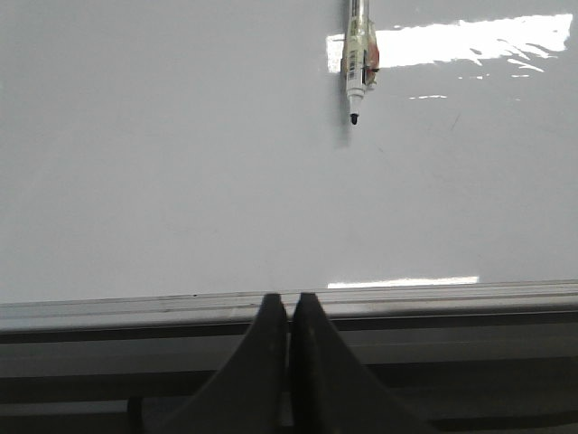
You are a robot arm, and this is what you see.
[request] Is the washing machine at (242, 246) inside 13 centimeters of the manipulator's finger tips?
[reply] washing machine not visible
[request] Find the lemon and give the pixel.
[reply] can't see any lemon
